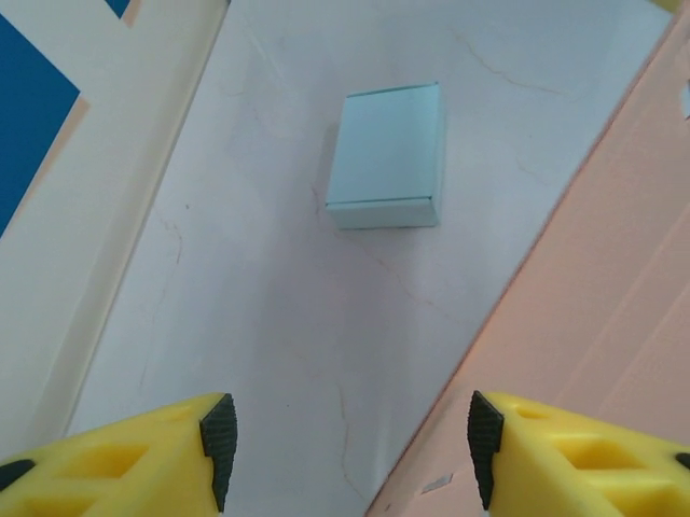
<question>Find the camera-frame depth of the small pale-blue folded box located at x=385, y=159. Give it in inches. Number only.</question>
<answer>16</answer>
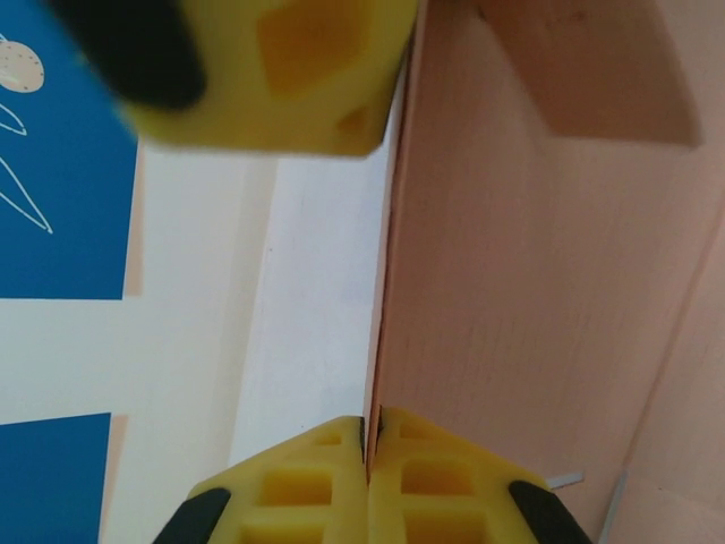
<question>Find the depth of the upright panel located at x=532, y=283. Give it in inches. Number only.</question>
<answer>4</answer>
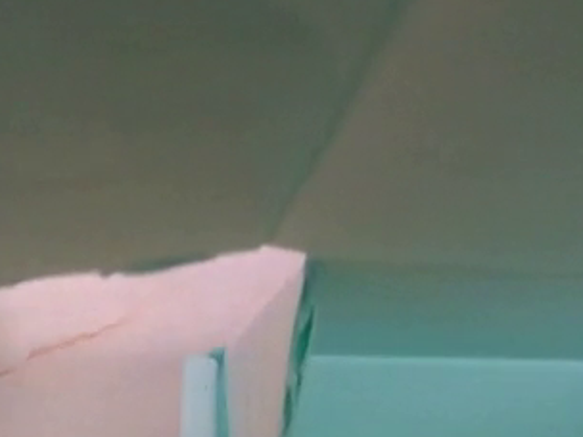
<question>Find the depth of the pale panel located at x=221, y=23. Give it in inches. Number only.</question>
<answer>2</answer>
